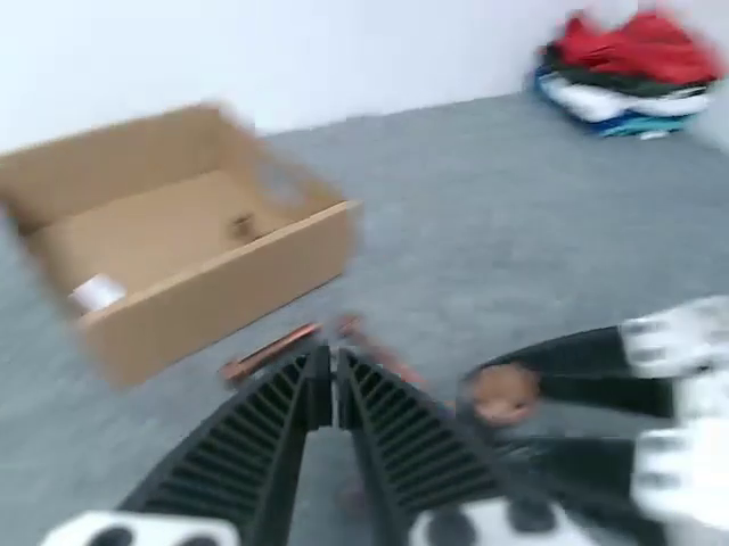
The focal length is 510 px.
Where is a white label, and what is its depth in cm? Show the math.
Pixel: (99, 290)
Edge pixels: (80, 305), (115, 282)
Size in pixels = sqrt((115 - 80)^2 + (305 - 282)^2) = 42 px
Actual size ≈ 2.8 cm
Depth = focal length * actual size / size in pixels = 510 * 2.8 / 42 = 34.0 cm
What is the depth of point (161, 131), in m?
0.427
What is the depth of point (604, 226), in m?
0.487
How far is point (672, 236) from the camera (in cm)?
48.8
